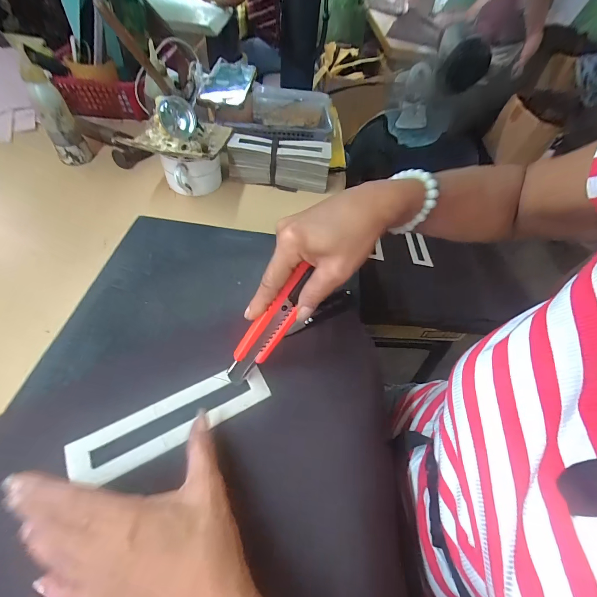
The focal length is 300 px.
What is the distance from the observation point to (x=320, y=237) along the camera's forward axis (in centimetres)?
22.1

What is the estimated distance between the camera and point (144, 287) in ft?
1.086

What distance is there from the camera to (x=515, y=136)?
132.6cm

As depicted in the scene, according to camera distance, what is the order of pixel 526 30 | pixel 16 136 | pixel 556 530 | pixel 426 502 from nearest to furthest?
pixel 556 530 < pixel 426 502 < pixel 16 136 < pixel 526 30

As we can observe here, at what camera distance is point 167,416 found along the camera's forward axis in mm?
254

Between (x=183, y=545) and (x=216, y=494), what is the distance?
30 mm

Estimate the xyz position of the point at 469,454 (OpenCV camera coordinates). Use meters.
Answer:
(0.109, 0.099, 0.194)

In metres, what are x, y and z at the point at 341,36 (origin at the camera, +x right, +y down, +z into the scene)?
(0.293, -1.787, 2.066)

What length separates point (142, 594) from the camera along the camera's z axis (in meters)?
0.158

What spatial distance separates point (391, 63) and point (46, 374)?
1979 millimetres

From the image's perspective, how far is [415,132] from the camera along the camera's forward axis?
81.1cm

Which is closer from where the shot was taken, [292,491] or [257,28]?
[292,491]

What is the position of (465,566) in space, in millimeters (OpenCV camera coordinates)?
(121, 195, 220)

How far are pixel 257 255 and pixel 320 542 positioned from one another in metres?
0.282

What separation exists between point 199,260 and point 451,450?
310mm

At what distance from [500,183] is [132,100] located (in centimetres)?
59.5

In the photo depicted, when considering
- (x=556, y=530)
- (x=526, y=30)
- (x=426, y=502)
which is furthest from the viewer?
(x=526, y=30)

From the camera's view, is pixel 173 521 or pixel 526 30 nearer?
pixel 173 521

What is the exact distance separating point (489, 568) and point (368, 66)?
6.009ft

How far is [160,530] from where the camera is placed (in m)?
0.172

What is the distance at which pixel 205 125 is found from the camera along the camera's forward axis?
460 mm

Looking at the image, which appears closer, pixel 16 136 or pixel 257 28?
pixel 16 136

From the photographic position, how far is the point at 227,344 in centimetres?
29.8
